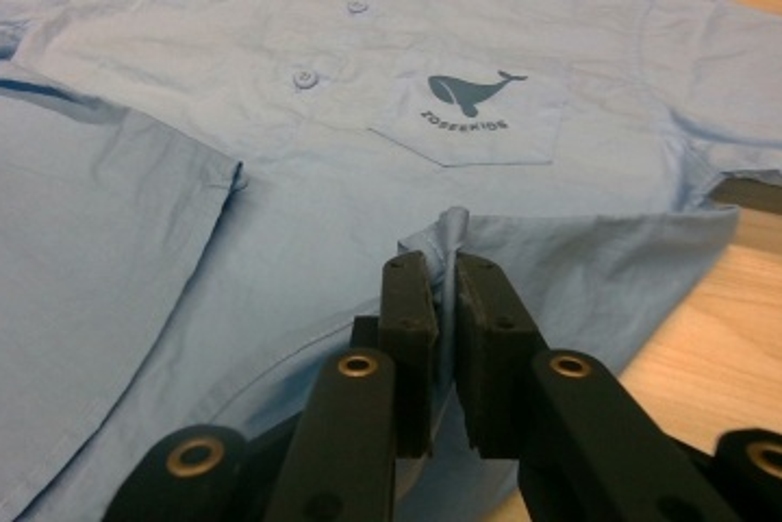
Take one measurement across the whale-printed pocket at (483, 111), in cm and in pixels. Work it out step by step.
Physical size ≈ 8.6 cm
Opposite edges: (383, 109), (561, 114)
Size in the image = √((561 − 383)² + (114 − 109)²) = 178 px
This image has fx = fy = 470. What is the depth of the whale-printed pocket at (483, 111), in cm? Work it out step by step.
Depth = focal length × physical size ÷ size in the image = 470 × 8.6 ÷ 178 = 22.7 cm
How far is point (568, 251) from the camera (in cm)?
15.2
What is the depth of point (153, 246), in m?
0.190
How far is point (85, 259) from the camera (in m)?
0.188
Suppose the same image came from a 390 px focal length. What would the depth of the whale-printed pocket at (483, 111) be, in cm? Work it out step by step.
Depth = focal length × physical size ÷ size in the image = 390 × 8.6 ÷ 178 = 18.8 cm
